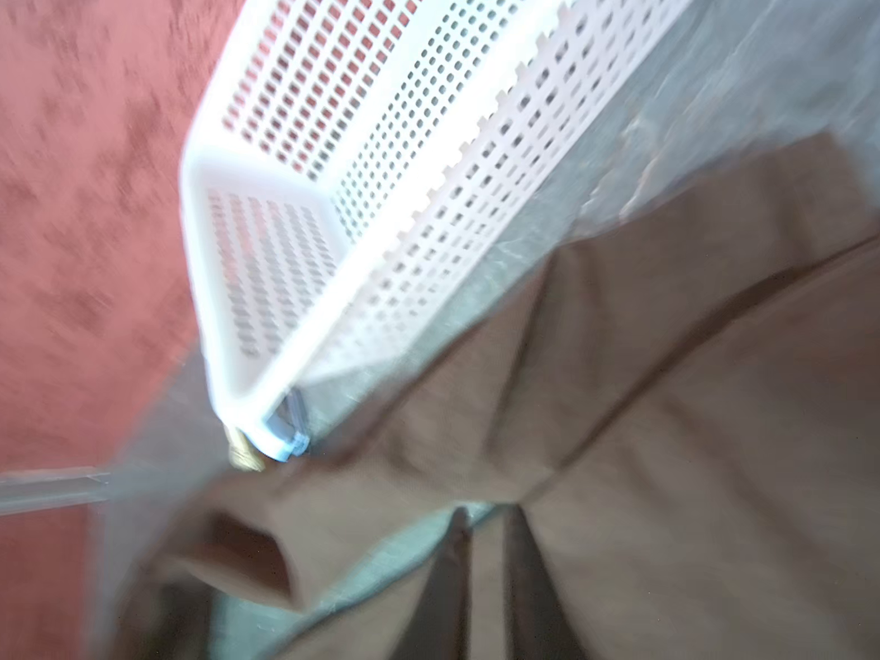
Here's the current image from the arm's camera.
Is the cloth at <737, 398> horizontally offset to the right of the gripper? Write 1 for yes and 0 for no. 1
Locate the cloth at <737, 398> first; is the white basket at <346, 207> on its left or right side in the image? left
does moving the white basket at <346, 207> to the cloth at <737, 398> mean bringing it closer to the camera or farther from the camera? closer
To put the white basket at <346, 207> at the cloth at <737, 398>, which way in the frame must it move? Answer with up or down. down
